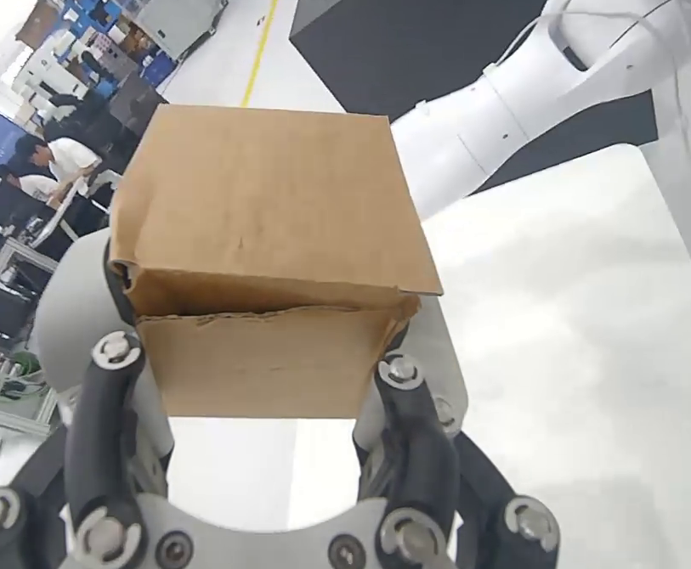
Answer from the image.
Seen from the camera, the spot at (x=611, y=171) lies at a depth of 66.8cm.
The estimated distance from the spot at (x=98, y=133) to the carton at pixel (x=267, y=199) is 484.2cm.
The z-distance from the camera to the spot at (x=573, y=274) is 63.1cm.
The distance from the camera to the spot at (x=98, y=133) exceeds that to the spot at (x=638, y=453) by 337.0cm.
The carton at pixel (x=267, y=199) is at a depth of 11.3cm.
